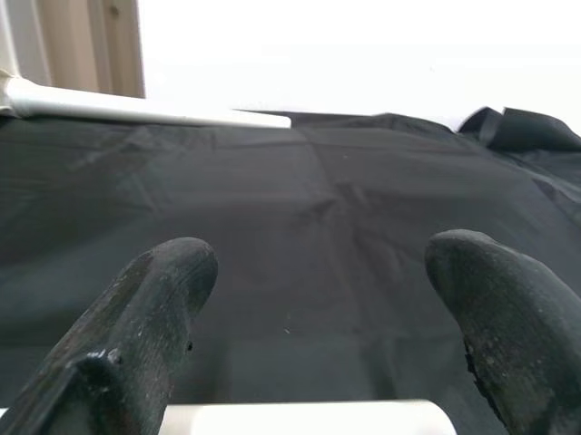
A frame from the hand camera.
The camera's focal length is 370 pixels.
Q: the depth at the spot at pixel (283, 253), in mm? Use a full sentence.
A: The depth of the spot at pixel (283, 253) is 252mm.
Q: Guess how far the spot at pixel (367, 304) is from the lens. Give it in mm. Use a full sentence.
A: The spot at pixel (367, 304) sits 219mm from the camera.
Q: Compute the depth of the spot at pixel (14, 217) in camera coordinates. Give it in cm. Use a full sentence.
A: In this image, the depth of the spot at pixel (14, 217) is roughly 26.1cm.
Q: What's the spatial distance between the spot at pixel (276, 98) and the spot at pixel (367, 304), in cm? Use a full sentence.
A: The direct distance between the spot at pixel (276, 98) and the spot at pixel (367, 304) works out to 53.8cm.
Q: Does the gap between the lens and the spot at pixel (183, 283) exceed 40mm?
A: yes
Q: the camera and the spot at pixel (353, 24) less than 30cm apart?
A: no
